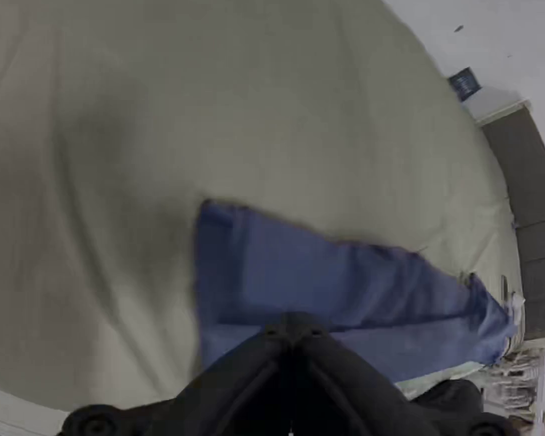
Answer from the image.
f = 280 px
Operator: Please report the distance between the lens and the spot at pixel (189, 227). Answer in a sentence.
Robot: Its depth is about 16.9 centimeters.
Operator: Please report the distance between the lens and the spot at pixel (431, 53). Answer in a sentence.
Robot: Its depth is about 97.4 centimeters.
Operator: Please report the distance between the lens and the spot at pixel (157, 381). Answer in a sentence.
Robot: Its depth is about 13.2 centimeters.
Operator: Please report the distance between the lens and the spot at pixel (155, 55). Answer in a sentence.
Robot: Its depth is about 17.9 centimeters.
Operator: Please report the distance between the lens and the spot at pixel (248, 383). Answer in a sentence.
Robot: Its depth is about 7.0 centimeters.
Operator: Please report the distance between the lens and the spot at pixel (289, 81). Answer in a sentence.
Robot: Its depth is about 26.2 centimeters.
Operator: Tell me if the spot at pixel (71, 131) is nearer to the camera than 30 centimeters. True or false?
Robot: True.
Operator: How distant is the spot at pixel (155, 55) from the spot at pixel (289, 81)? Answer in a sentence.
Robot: It's about 13.6 centimeters.
